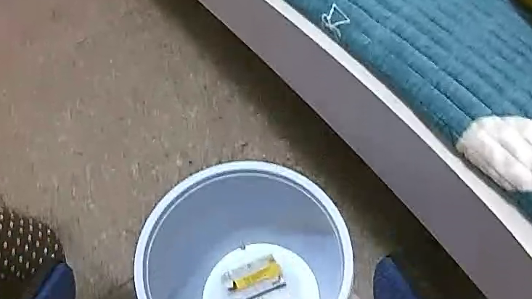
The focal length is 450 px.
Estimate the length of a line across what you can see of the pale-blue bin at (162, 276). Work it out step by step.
Real size ≈ 24.3 cm
Edge pixels: (133, 268), (354, 268)
Apparent size = 354 - 133 = 221 px
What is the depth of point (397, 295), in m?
0.097
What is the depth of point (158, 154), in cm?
85.7
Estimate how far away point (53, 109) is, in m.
0.958
